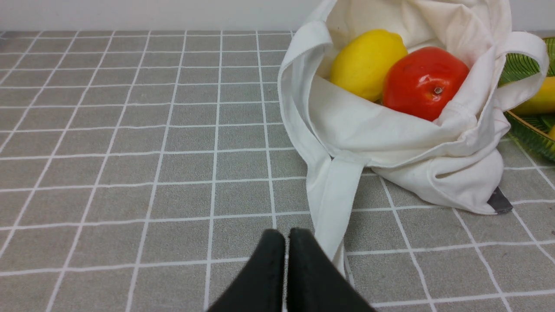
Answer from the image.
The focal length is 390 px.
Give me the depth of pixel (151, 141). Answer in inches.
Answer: 14.3 in
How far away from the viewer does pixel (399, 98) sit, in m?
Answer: 0.336 m
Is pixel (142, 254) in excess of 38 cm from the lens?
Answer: nope
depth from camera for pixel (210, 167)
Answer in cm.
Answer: 33.9 cm
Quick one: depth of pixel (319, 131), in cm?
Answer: 35.1 cm
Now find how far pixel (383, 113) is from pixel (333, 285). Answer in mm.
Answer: 255 mm
